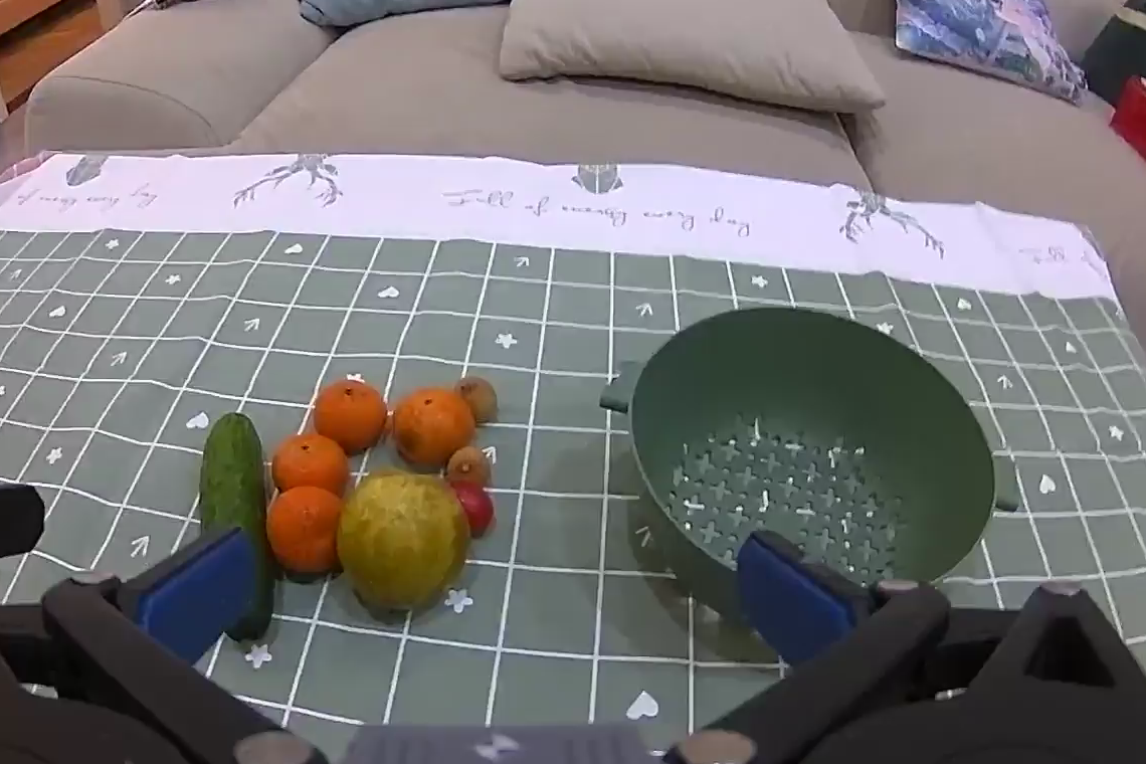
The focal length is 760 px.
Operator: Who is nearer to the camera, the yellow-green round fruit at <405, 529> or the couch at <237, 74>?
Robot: The yellow-green round fruit.
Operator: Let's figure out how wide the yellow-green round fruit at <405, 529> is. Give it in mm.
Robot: I'd say 63 millimetres.
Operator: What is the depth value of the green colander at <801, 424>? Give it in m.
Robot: It's about 0.445 metres away.
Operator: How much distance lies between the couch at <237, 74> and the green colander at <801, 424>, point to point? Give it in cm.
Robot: Somewhere around 80.8 centimetres.
